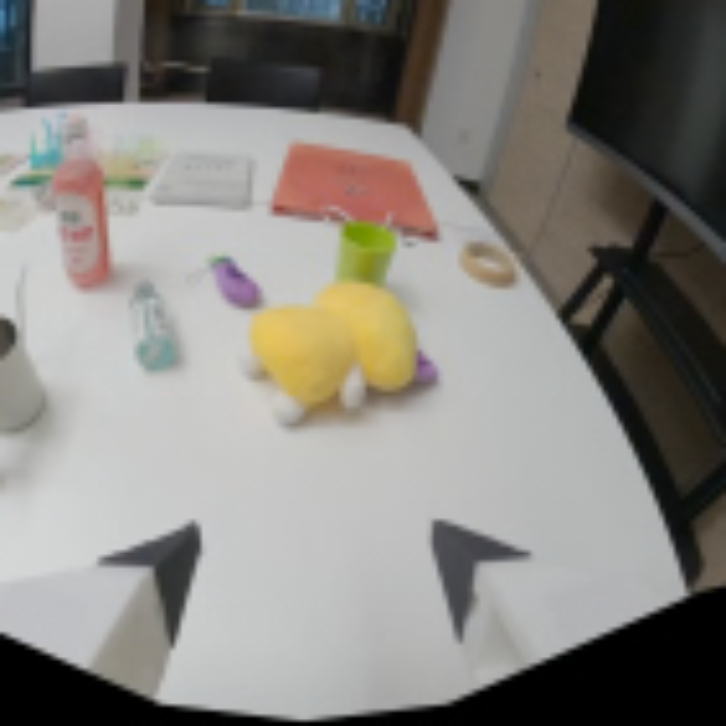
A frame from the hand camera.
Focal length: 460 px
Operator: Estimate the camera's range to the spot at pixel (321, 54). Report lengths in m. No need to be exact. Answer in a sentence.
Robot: The distance from the camera to the spot at pixel (321, 54) is 4.1 m.
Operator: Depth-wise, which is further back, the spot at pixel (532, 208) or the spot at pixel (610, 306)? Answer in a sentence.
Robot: Of the pair the spot at pixel (532, 208) and the spot at pixel (610, 306), the one farther out is the spot at pixel (532, 208).
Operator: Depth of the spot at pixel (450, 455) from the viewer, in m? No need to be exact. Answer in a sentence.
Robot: The spot at pixel (450, 455) appears at a camera distance of 0.4 m.
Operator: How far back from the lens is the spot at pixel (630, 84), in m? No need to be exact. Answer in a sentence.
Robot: The z-distance from the camera to the spot at pixel (630, 84) is 1.1 m.
